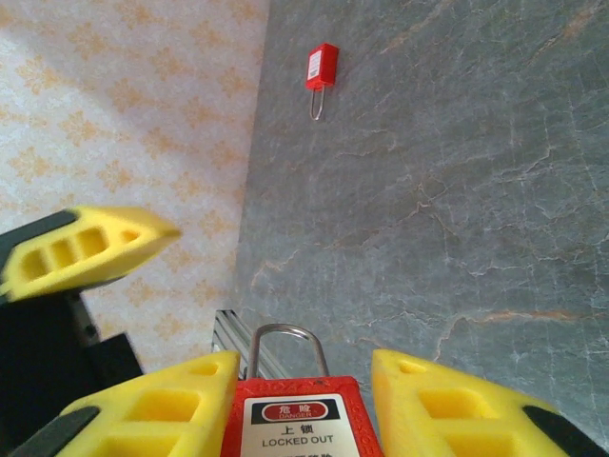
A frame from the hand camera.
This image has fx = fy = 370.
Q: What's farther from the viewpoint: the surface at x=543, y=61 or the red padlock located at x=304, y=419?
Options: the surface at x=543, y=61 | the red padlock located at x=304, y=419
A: the surface at x=543, y=61
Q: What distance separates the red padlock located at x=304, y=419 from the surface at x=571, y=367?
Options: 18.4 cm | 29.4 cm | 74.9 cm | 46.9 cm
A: 18.4 cm
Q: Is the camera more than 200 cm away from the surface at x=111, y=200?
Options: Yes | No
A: No
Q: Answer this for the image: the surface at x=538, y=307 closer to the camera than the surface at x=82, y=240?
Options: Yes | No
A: No
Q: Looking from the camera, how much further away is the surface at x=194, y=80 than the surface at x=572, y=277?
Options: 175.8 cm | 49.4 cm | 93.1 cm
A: 49.4 cm
